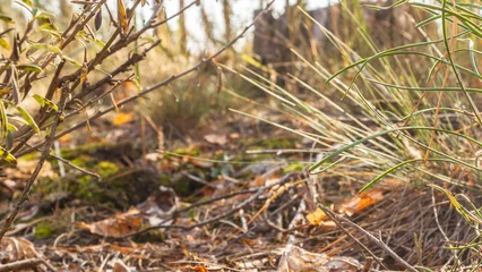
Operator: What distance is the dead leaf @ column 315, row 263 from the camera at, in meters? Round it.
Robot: 0.71 meters
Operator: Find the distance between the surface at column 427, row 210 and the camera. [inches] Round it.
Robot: 31 inches
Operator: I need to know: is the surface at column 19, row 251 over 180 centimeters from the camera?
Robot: No
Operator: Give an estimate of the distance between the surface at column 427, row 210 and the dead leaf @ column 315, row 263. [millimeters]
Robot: 137 millimeters
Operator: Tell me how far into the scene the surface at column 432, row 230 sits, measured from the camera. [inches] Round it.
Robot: 30 inches
